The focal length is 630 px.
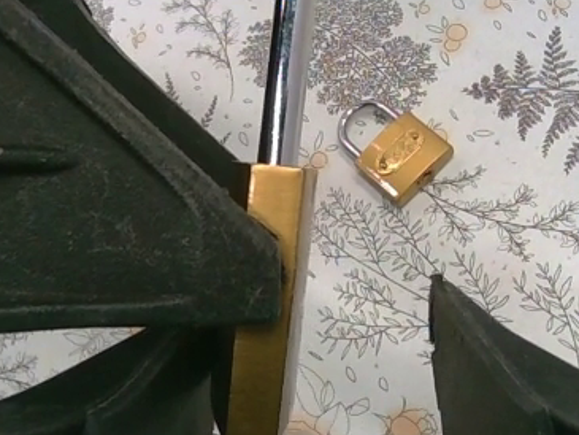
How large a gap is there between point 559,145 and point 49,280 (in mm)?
241

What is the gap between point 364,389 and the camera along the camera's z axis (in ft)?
0.882

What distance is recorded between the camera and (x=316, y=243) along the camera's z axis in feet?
0.992

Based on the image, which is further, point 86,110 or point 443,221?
point 443,221

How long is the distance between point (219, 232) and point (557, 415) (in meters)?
0.051

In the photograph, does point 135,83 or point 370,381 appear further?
point 370,381

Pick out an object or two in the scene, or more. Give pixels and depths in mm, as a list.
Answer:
- padlock (260, 383): 98 mm

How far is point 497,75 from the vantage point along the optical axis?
294 mm

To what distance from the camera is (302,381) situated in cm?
28.2

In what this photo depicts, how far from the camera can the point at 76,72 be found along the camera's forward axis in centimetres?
8.7

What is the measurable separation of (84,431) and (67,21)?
113mm

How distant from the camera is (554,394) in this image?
0.079m

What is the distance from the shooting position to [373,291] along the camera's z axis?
0.283 meters

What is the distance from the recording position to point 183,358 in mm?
107

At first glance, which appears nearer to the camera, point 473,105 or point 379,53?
point 473,105

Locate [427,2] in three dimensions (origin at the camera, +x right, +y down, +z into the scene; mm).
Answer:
(73, -114, 325)

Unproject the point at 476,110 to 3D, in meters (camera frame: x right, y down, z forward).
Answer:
(0.090, -0.051, 0.292)
